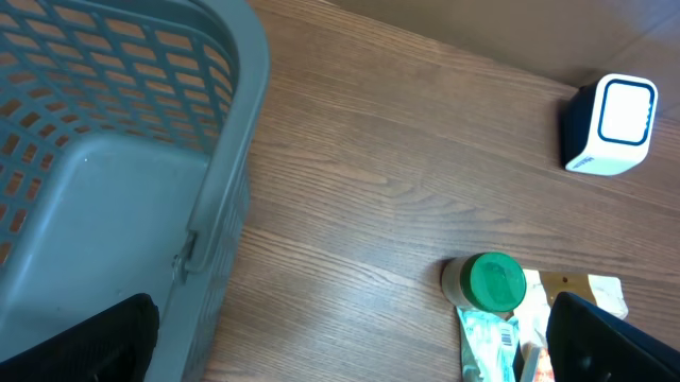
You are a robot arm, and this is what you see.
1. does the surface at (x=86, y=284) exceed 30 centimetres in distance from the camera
yes
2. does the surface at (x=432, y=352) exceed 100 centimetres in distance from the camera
no
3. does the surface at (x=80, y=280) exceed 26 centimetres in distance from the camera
yes
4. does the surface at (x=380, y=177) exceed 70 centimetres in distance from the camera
no
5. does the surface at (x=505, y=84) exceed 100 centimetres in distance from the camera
no
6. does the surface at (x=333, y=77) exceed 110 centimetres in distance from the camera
no
